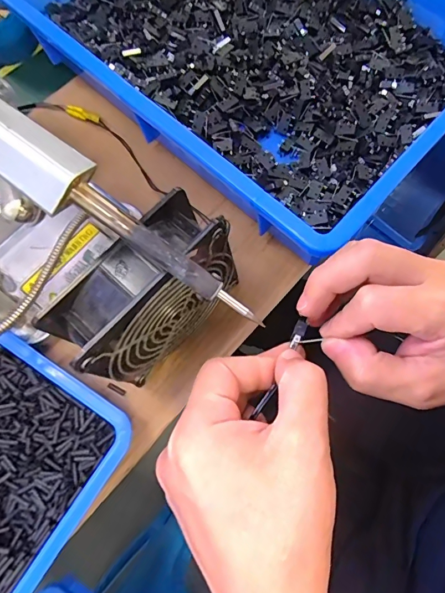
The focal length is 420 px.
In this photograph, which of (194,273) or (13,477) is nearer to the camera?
(194,273)

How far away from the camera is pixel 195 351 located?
1.170 feet

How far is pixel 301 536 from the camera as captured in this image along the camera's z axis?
18.1 centimetres

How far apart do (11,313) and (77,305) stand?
92 mm

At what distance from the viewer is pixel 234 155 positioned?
0.38 metres

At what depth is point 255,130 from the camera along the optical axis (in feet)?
1.28

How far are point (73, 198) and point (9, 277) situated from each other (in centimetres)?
18.8

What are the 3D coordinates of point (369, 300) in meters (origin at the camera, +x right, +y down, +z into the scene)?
(0.078, 0.002, 0.212)

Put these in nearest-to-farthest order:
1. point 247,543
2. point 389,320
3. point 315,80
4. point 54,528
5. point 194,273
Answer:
point 247,543, point 389,320, point 194,273, point 54,528, point 315,80

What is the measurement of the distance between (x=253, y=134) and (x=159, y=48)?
0.13 meters

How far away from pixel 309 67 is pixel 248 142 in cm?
9.5

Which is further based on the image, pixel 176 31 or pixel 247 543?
pixel 176 31

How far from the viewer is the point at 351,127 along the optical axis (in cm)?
35.5

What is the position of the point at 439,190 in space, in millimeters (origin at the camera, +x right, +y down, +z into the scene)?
(549, -269, 973)

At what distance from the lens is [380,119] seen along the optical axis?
356 mm

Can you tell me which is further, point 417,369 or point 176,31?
point 176,31

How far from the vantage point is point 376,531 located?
401mm

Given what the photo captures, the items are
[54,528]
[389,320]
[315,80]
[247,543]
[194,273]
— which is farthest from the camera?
[315,80]

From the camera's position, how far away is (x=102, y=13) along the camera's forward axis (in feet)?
1.39

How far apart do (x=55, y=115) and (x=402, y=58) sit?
1.159 ft

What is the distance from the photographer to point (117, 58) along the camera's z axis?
39.1 cm

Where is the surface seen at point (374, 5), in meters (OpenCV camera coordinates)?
(0.148, -0.284, 0.366)

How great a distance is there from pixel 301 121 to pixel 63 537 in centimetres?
38.7
